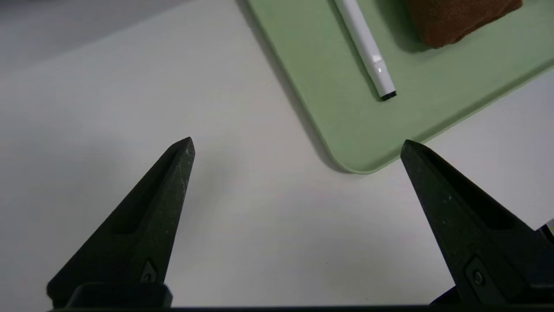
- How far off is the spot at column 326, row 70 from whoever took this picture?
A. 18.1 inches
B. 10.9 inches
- B.
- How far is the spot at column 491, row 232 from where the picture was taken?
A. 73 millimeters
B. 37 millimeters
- A.
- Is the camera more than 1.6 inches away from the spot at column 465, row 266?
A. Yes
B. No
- A.
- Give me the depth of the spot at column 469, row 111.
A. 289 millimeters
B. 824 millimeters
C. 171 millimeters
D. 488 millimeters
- A.
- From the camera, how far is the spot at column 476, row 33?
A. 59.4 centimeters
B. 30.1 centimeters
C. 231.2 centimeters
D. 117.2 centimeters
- B.
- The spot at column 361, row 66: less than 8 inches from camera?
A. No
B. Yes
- A.
